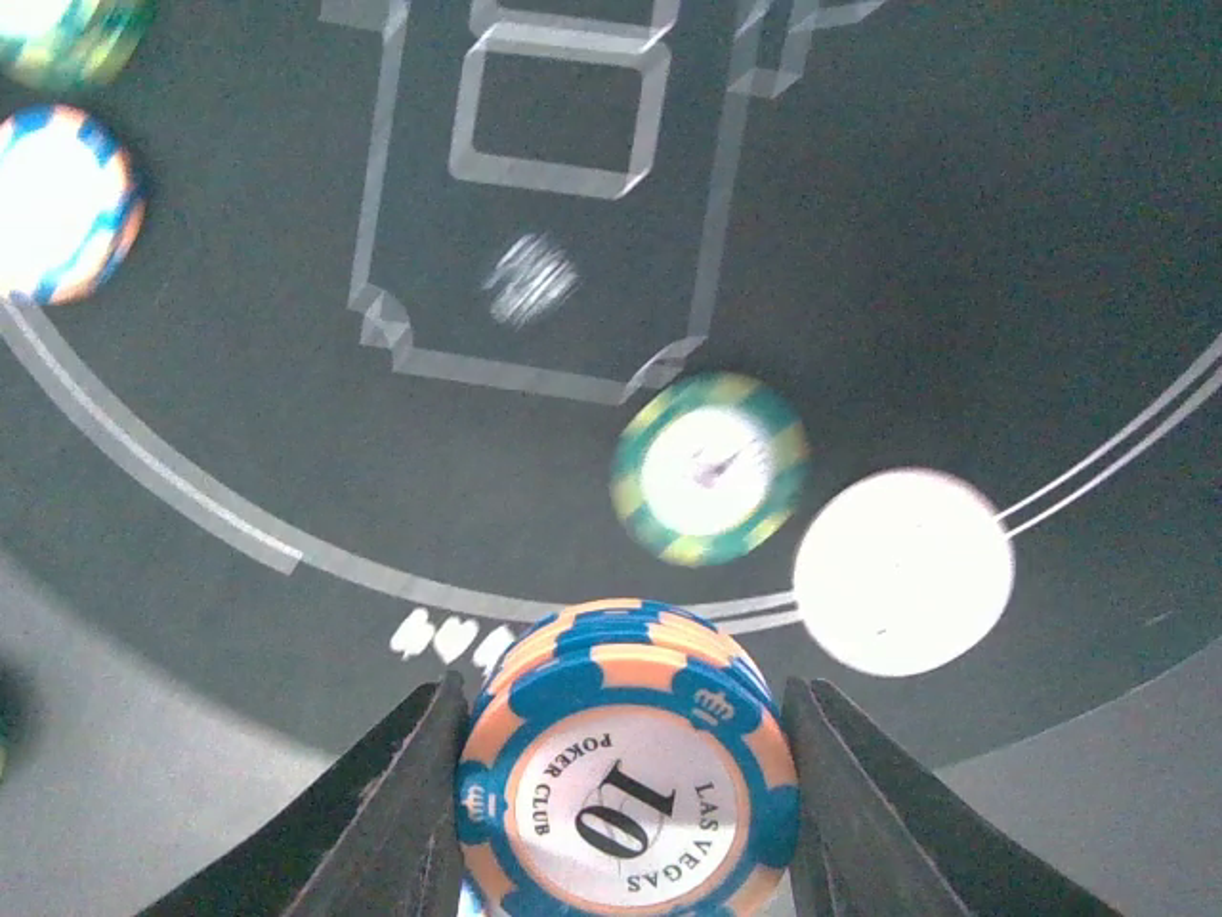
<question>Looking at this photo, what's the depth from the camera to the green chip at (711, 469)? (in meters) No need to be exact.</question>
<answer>0.17 m.</answer>
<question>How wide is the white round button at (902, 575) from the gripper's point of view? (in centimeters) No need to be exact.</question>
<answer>About 5 cm.</answer>
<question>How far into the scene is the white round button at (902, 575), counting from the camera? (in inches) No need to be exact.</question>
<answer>That's 7 in.</answer>
